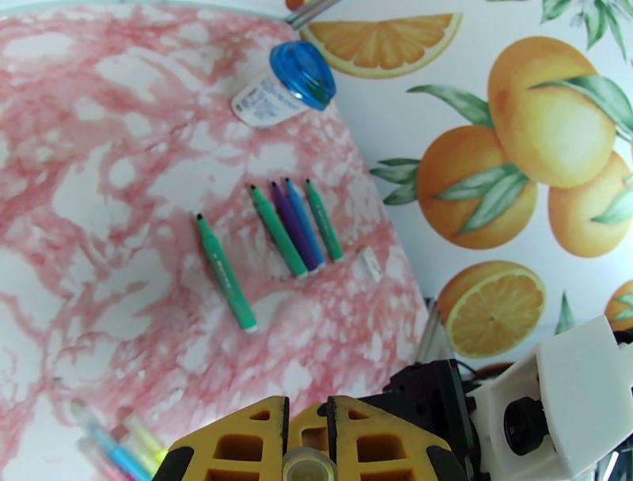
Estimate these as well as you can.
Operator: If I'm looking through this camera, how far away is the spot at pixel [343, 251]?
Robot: 49.9 cm.
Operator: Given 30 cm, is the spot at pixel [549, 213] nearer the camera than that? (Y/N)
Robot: N
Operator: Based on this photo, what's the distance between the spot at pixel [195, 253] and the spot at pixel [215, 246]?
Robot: It comes to 2.1 cm.
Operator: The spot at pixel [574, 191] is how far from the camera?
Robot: The depth is 50.2 cm.
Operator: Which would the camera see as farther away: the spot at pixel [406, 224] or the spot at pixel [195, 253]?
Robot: The spot at pixel [406, 224] is deeper.
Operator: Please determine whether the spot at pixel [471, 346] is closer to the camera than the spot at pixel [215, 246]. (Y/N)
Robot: N
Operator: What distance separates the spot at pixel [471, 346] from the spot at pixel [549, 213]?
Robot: Roughly 40.0 cm.
